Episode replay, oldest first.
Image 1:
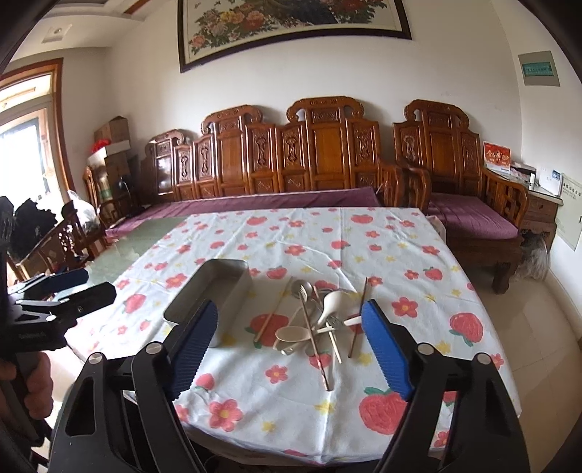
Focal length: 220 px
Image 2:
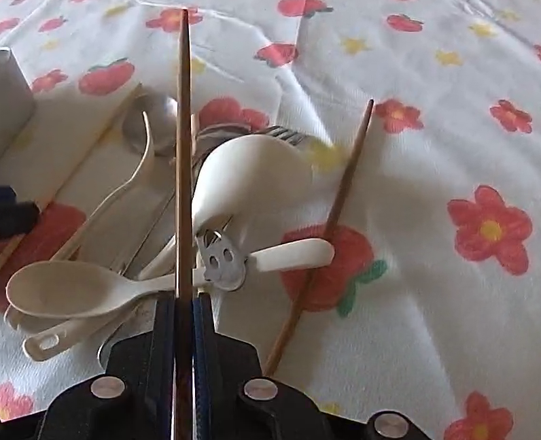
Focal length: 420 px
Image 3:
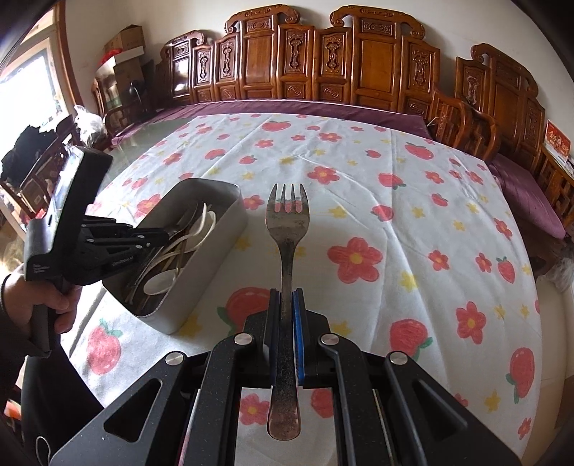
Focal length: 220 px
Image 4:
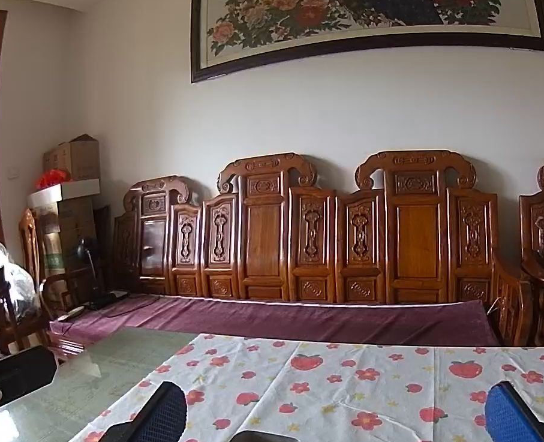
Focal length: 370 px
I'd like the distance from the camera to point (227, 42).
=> Somewhere near 5.9 feet.
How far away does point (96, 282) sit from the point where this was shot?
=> Roughly 6.4 feet.
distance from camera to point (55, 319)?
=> Approximately 5.4 feet.
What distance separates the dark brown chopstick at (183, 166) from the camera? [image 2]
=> Looks like 0.5 feet.
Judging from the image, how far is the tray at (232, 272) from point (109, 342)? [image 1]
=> It comes to 1.2 feet.
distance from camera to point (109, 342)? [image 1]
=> Somewhere near 1.2 feet.
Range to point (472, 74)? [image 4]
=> 4.4 feet.
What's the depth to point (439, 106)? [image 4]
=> About 4.7 feet from the camera.
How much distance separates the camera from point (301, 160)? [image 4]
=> Point (301, 160) sits about 5.5 feet away.
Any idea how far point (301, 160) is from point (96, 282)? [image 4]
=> Approximately 4.3 feet.
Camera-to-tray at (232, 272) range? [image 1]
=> Estimated at 1.7 feet.
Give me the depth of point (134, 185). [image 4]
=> 7.0 feet.
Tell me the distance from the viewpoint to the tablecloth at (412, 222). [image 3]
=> About 1.0 feet.
